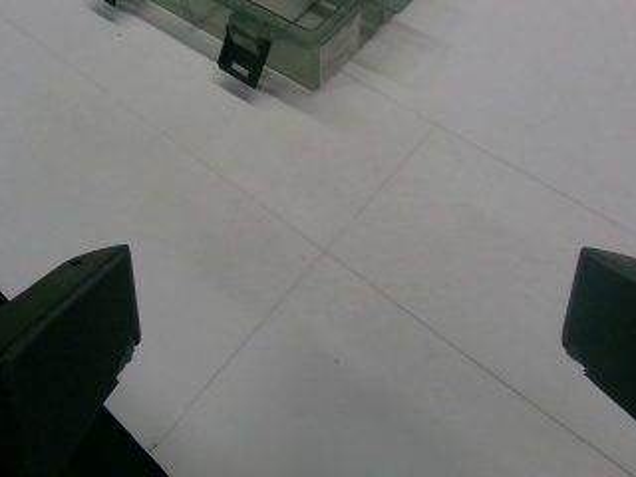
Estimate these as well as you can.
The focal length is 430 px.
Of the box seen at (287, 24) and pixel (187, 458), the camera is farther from the box seen at (287, 24).
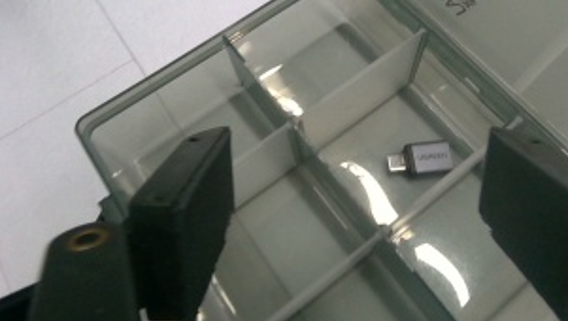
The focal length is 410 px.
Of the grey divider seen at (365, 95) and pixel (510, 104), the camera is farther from the grey divider seen at (365, 95).
